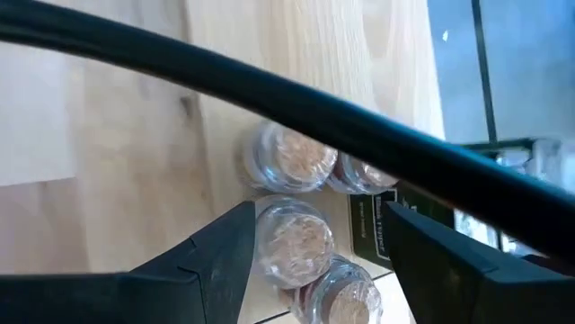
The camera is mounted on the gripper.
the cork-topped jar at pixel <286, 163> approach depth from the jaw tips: 26 millimeters.
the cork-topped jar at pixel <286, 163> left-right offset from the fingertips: 14 millimeters left.
